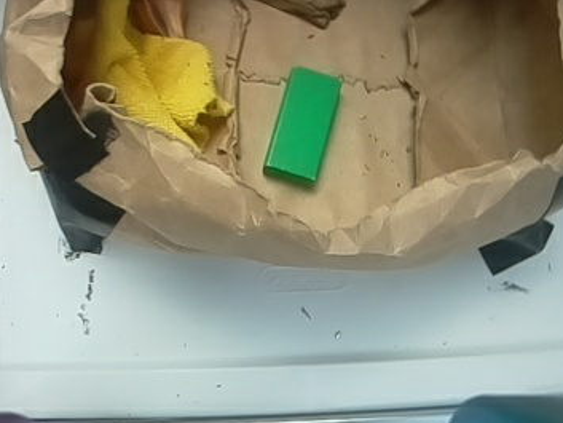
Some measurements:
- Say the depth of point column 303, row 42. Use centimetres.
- 32.0 centimetres.
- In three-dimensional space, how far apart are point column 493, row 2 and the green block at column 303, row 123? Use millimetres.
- 135 millimetres.
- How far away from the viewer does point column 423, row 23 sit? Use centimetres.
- 31.5 centimetres.
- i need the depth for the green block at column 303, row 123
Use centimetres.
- 29.6 centimetres.
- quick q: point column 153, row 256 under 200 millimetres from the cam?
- No.
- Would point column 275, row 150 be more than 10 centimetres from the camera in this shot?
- Yes.
